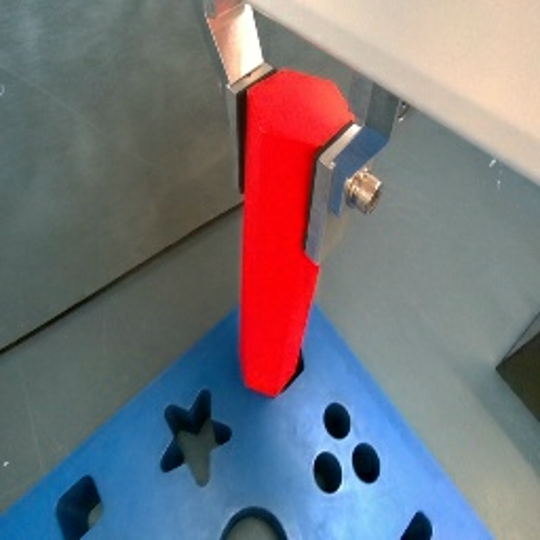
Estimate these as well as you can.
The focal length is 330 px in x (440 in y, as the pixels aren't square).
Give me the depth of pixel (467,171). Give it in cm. 41.8 cm
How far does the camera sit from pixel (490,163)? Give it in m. 0.428 m
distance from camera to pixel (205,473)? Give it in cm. 24.7 cm
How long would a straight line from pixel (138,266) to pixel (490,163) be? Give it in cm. 44.5 cm
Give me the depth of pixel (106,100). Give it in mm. 287 mm
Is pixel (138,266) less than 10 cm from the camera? no
